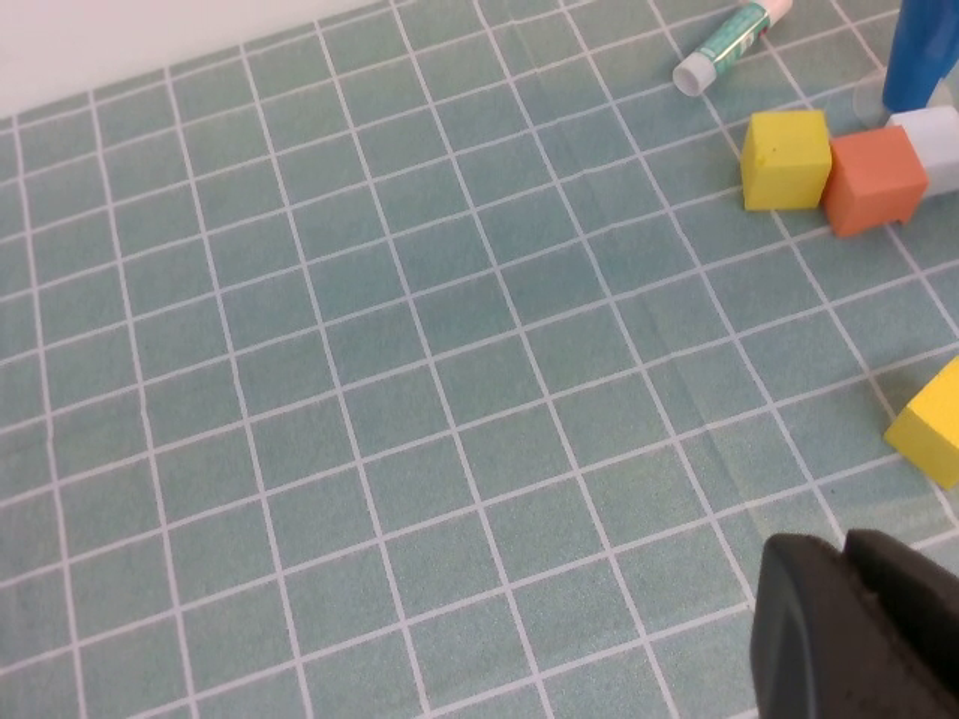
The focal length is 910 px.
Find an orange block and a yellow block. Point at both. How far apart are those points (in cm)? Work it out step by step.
Orange block: at (877, 183), depth: about 43.6 cm
Yellow block: at (787, 156), depth: about 45.0 cm
Offset across the image: about 4.1 cm
Depth offset = 45.0 - 43.6 = 1.4 cm
Total distance = sqrt(offset across the image^2 + depth offset^2) = sqrt(4.1^2 + 1.4^2) = 4.3 cm
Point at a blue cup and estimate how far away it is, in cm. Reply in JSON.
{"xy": [923, 56], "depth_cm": 44.7}
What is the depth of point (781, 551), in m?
0.11
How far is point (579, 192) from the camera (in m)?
0.51
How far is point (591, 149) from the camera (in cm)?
52.1
